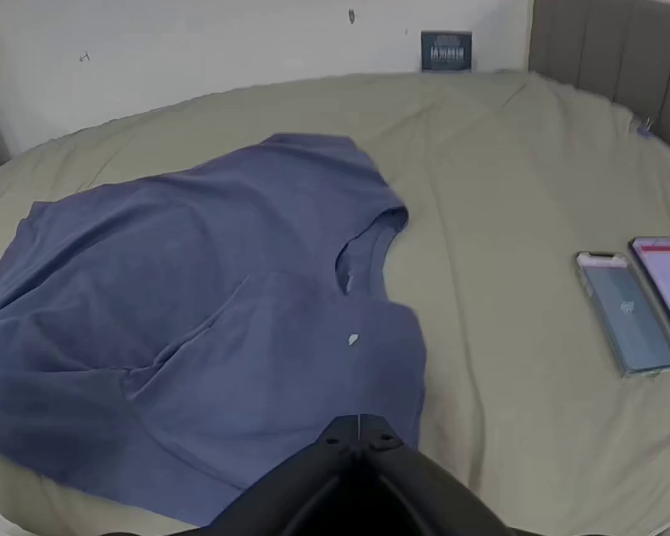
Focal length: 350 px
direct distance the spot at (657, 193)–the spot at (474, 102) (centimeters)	40.8
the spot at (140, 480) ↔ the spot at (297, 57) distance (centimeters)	117.7
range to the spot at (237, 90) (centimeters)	97.8
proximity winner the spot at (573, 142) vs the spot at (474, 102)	spot at (573, 142)
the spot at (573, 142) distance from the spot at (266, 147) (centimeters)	49.0
